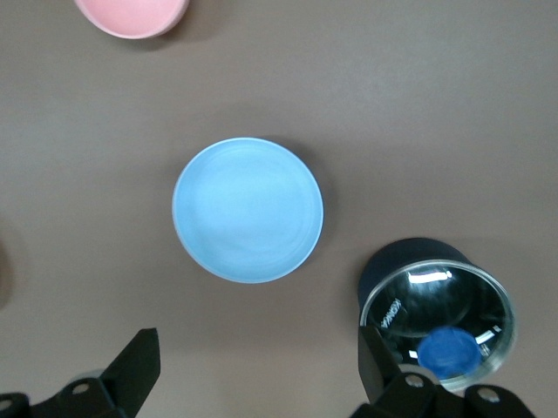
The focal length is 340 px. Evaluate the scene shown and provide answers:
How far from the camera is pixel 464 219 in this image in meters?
0.43

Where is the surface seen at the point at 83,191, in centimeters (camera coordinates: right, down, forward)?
(-29.2, -2.8, 49.4)

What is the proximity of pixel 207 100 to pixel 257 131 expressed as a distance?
0.252 feet

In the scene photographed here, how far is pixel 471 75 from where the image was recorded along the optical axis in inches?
15.41

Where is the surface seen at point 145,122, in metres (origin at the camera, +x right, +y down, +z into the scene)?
(-0.185, -0.120, 0.456)

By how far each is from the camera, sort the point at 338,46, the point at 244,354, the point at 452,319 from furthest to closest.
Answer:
the point at 244,354 > the point at 338,46 > the point at 452,319

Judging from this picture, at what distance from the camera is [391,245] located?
1.482ft

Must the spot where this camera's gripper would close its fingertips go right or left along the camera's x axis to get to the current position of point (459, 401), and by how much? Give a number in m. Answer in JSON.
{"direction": "right", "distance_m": 0.065}

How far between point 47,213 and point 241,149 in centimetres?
32.6

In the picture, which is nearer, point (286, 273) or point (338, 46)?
point (338, 46)

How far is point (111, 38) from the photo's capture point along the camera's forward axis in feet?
1.42

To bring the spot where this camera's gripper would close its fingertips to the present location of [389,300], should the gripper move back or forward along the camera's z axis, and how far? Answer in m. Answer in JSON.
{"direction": "forward", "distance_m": 0.216}

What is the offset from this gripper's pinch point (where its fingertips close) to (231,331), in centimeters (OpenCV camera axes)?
(-6.7, 12.9, 36.0)

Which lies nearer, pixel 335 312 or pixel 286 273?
pixel 286 273

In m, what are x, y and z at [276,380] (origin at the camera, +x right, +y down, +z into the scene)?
(-0.007, 0.274, 0.538)

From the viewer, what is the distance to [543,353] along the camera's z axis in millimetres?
469

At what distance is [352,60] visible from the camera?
0.40 m

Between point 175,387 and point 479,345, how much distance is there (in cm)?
46.8

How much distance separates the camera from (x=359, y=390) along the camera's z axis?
1.718 feet

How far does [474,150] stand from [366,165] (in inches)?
5.17

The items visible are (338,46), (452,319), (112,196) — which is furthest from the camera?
(112,196)

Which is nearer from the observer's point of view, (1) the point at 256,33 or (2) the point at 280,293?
(1) the point at 256,33

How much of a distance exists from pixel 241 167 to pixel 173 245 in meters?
0.16

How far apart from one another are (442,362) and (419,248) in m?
0.13

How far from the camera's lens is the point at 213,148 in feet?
1.39

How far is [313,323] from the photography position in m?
0.50

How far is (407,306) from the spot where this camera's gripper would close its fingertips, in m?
0.27
